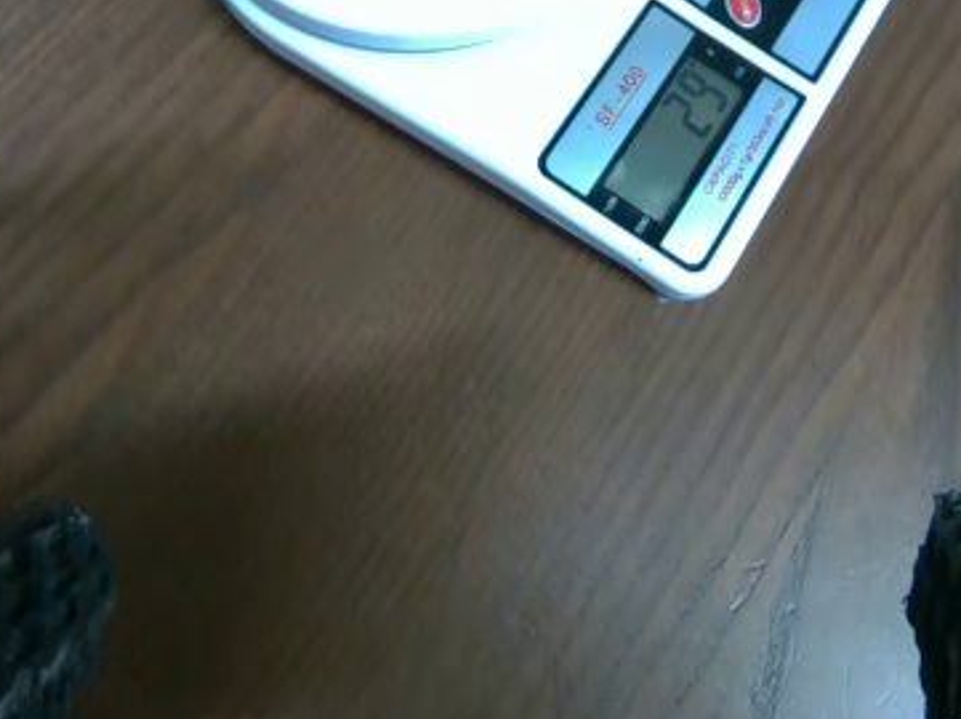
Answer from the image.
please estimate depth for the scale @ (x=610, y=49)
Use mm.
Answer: approximately 255 mm
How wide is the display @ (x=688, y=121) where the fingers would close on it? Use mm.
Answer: approximately 21 mm
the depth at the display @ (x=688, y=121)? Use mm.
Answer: approximately 251 mm
